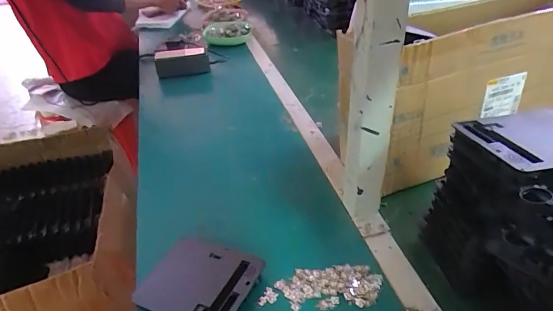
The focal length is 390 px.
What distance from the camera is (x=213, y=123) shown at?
2.485 ft

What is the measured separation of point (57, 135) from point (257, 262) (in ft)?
2.60

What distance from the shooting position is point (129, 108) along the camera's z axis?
1.31 m

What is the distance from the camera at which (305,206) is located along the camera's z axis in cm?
58.7

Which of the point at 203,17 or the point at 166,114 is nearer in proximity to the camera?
the point at 166,114

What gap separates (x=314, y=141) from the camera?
0.69m

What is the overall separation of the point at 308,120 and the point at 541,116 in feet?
1.27

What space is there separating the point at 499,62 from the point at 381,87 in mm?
246

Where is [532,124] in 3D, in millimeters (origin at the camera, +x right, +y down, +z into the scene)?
(285, -34, 433)

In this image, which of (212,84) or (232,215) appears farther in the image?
(212,84)

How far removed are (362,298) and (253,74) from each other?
0.57 meters

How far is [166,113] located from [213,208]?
1.042 ft

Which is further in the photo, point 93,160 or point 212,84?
point 93,160

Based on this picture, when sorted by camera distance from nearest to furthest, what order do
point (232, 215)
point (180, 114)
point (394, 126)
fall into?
point (394, 126)
point (232, 215)
point (180, 114)

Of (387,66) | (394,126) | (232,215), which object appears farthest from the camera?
(232,215)

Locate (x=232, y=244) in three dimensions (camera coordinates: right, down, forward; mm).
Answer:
(-60, 121, 532)

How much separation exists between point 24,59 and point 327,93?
44.51 inches

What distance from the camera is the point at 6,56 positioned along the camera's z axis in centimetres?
137.3

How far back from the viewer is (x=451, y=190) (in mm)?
446

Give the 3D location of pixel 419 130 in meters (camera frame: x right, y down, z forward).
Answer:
(0.203, -0.035, 0.551)

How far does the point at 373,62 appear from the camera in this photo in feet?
1.35

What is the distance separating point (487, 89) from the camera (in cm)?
56.9

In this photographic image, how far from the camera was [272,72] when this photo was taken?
0.94 meters
